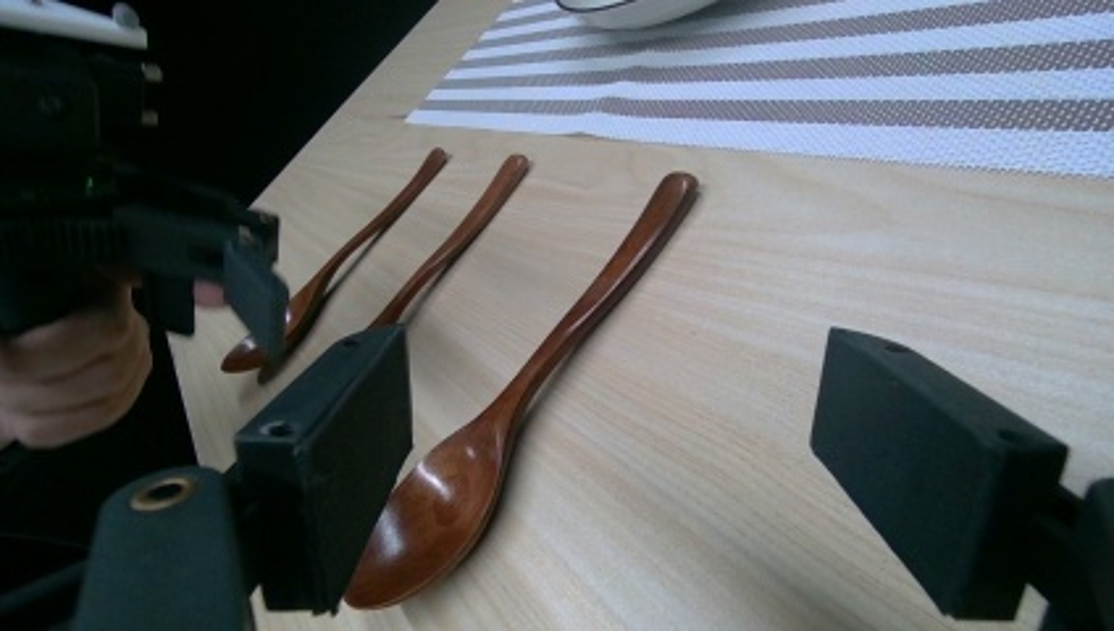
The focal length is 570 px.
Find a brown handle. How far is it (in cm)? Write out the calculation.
Pixel: (673, 195)
Edge pixels: (507, 417), (690, 177)
Size in the image = sqrt((690 - 507)^2 + (417 - 177)^2) = 302 px
True size: about 10.9 cm
Depth = focal length * true size / size in the image = 570 * 10.9 / 302 = 20.6 cm
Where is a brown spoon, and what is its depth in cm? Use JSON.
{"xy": [440, 508], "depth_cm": 18.1}
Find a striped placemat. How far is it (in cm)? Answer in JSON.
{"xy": [923, 82], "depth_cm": 18.3}
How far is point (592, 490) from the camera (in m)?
0.166
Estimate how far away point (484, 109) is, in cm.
37.8
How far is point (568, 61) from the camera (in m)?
0.345
